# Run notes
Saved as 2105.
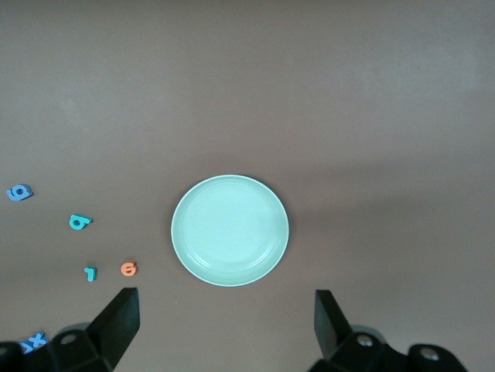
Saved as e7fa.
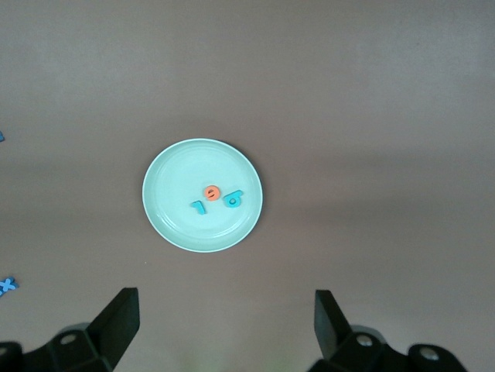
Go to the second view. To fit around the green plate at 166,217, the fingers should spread 7.8 in.
